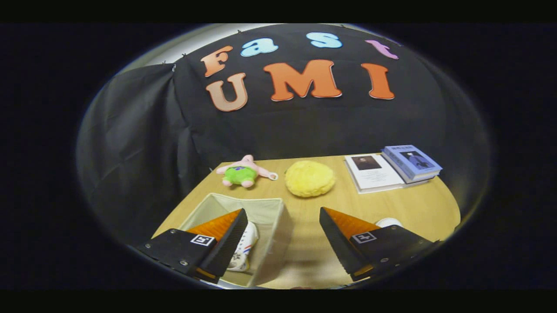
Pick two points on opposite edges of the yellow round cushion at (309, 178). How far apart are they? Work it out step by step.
Physical span ≈ 14.9 cm
Edges: (284, 178), (335, 178)
Span in pixels = 335 - 284 = 51 px
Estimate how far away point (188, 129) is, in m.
0.580
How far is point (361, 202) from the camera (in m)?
0.265
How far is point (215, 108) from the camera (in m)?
0.566
